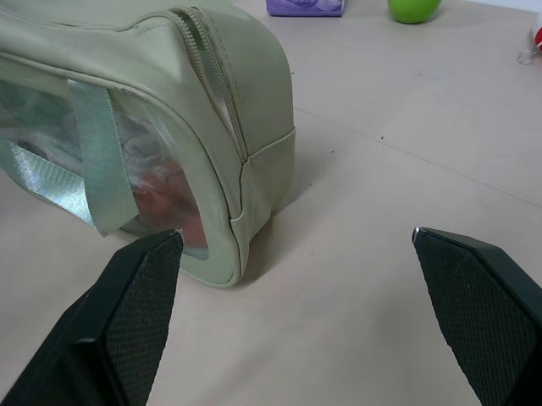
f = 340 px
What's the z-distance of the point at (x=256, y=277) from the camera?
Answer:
22.7 centimetres.
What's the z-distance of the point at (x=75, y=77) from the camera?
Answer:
15.0 centimetres.
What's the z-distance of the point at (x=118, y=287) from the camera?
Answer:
6.6 centimetres.
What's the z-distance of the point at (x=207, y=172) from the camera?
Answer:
16.3 centimetres.
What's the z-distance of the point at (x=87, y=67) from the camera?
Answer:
14.5 centimetres.
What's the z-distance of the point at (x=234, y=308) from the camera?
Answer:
21.3 centimetres.
